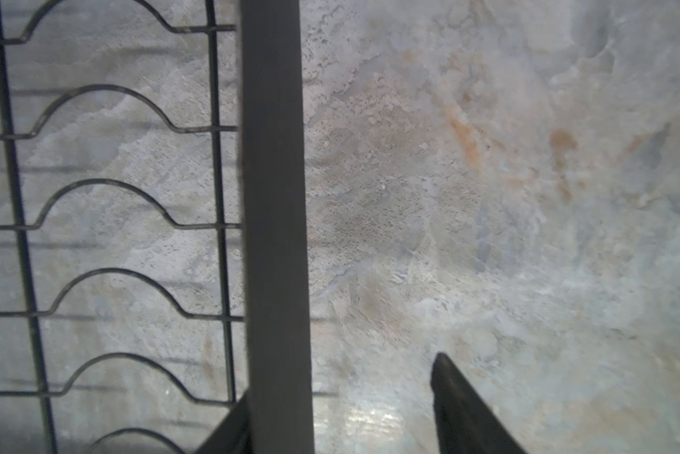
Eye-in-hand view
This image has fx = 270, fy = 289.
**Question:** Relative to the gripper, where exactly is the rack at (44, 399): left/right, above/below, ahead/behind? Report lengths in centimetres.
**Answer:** 16.9 centimeters left, 5.7 centimeters down, 2.2 centimeters forward

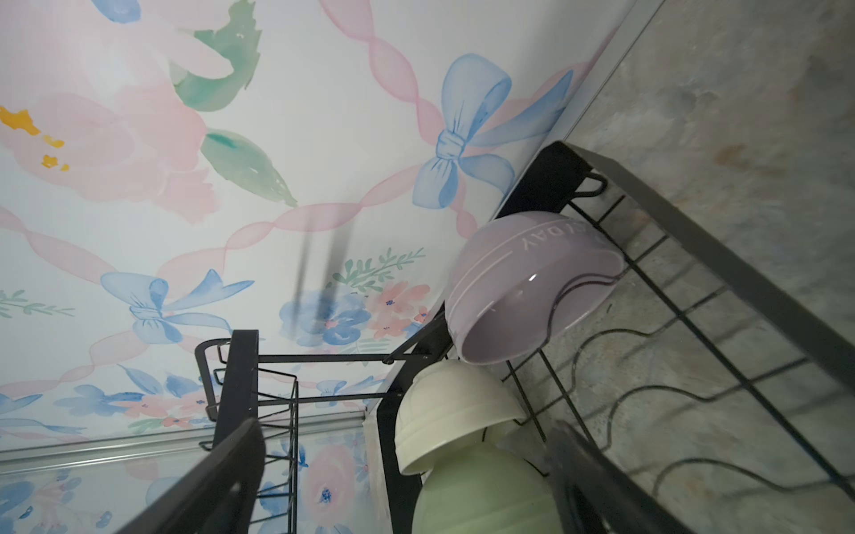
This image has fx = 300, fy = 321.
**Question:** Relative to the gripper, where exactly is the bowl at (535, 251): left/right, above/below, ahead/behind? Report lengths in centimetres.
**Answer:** 6.9 centimeters right, 2.2 centimeters up, 9.0 centimeters forward

